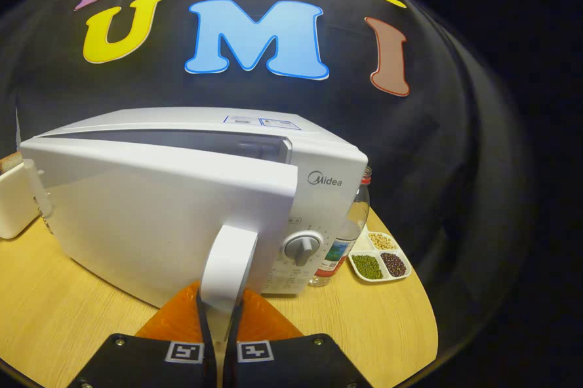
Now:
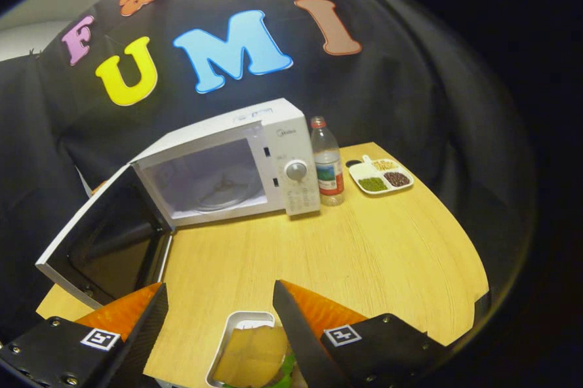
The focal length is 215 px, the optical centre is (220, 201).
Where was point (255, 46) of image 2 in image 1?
[290, 40]
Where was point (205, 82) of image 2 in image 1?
[202, 60]
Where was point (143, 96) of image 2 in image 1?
[116, 57]
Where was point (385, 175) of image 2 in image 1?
[382, 256]
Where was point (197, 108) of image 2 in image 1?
[175, 89]
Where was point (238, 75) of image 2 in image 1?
[249, 66]
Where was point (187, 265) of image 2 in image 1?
[78, 325]
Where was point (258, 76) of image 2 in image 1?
[274, 75]
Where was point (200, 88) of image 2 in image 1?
[191, 66]
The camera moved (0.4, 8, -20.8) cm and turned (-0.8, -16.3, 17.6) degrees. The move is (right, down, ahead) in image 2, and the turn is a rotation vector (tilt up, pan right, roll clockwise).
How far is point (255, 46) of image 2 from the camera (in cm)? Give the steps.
Same point in image 1: (290, 40)
Lens distortion: too large to triangulate
Estimated depth: about 51.1 cm
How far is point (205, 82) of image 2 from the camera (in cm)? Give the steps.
Same point in image 1: (202, 60)
Lens distortion: too large to triangulate
Estimated depth: about 64.8 cm
